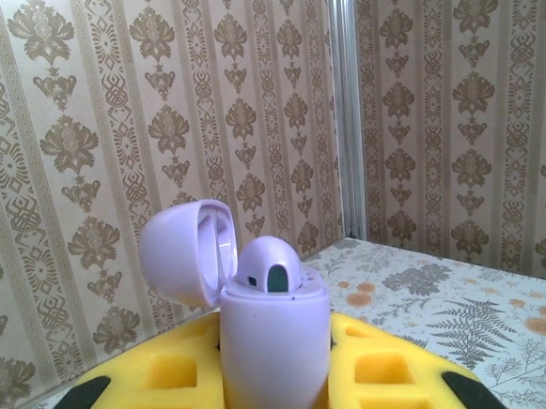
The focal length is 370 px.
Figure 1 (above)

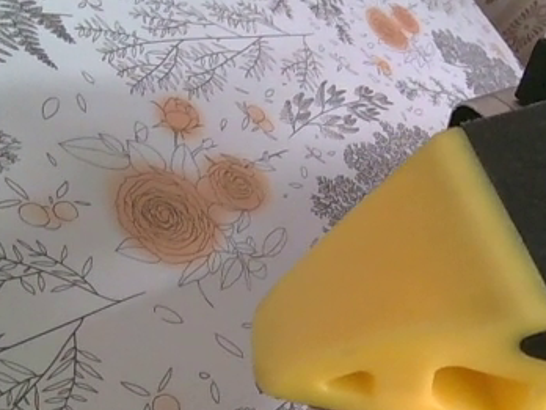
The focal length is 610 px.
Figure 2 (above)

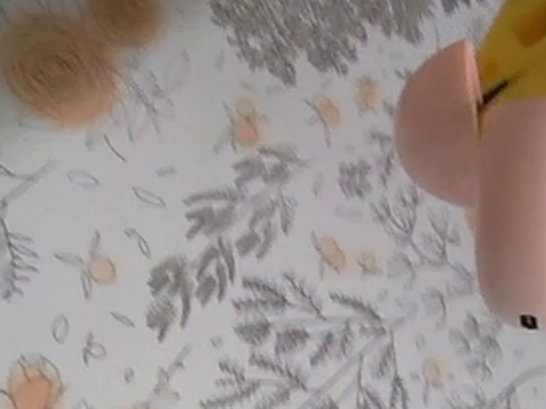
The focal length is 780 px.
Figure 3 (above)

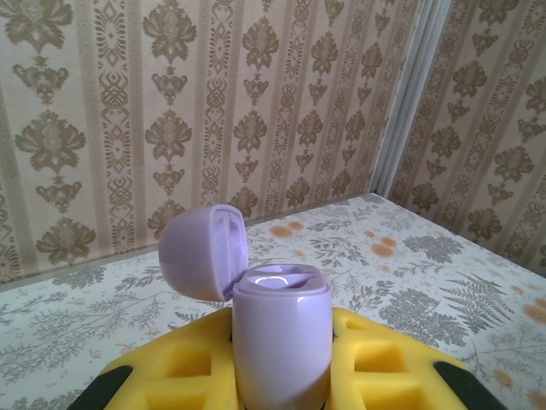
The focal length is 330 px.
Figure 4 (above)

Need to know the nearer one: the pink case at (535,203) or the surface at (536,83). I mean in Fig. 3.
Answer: The pink case at (535,203).
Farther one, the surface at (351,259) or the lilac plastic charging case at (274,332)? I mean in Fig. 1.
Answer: The surface at (351,259).
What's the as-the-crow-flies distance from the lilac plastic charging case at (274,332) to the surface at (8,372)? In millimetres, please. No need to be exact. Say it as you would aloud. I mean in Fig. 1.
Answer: Five hundred thirty-nine millimetres.
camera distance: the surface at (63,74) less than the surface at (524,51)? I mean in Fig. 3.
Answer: No.
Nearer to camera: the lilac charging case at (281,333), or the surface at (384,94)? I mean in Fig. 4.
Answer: The lilac charging case at (281,333).
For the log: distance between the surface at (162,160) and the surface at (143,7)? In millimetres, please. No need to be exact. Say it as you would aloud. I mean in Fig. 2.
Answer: Ninety-five millimetres.
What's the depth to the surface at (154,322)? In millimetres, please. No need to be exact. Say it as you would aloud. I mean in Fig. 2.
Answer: Two hundred fourteen millimetres.
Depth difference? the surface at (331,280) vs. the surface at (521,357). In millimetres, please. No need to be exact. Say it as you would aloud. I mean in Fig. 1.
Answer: Two hundred twenty-four millimetres.
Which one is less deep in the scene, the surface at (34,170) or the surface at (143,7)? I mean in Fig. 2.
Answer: The surface at (34,170).
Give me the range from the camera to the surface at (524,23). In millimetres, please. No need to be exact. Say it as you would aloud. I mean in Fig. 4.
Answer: Six hundred millimetres.
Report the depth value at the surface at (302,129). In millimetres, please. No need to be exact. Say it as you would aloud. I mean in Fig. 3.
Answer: Three hundred forty-six millimetres.
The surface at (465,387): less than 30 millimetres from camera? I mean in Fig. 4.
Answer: No.
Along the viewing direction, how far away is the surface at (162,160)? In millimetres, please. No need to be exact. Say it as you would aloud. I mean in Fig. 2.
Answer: Two hundred sixty-one millimetres.
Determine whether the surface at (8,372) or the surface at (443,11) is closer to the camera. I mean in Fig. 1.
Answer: The surface at (8,372).
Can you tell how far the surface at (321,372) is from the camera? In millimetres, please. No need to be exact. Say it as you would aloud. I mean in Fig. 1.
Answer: Sixty-one millimetres.
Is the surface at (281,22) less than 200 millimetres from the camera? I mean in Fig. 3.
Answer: No.
